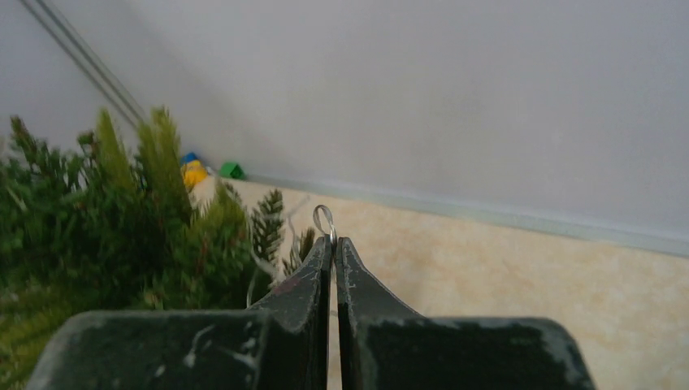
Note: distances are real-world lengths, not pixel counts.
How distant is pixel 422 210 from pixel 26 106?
70.3cm

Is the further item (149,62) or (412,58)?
(149,62)

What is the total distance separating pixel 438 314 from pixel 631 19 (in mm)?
366

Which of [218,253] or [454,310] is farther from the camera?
[454,310]

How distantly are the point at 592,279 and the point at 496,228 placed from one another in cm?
13.0

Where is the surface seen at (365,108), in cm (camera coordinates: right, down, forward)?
(2.9, -12.8, 50.5)

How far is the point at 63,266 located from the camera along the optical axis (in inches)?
6.34

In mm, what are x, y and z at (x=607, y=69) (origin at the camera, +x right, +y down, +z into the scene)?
(258, -126, 341)

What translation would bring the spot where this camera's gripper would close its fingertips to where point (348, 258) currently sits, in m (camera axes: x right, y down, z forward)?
(0.005, -0.001, -0.035)

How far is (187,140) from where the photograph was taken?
774 mm

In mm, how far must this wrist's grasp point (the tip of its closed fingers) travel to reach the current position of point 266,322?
115

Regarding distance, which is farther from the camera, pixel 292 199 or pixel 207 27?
pixel 292 199

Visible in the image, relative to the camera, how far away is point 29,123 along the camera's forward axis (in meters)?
0.608

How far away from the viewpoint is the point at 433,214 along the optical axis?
0.558 m

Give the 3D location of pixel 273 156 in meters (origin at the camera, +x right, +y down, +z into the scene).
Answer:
(-0.140, -0.081, 0.692)

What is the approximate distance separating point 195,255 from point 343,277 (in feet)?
0.409

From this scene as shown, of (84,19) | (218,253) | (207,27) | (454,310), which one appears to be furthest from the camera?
(84,19)

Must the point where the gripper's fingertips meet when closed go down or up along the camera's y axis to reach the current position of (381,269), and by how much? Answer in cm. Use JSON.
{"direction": "down", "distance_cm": 8.6}

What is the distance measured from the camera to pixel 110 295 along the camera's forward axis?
0.173 metres

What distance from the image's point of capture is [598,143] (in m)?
0.401

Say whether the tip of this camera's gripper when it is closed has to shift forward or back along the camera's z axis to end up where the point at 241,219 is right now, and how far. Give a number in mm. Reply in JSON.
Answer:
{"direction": "forward", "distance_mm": 61}

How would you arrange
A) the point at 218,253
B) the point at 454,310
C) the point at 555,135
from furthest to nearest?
the point at 454,310 > the point at 555,135 > the point at 218,253

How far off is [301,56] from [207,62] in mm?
183

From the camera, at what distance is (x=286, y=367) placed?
0.040 m

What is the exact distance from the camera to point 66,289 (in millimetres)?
162

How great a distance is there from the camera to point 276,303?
0.264 feet

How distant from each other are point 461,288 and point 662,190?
0.263m
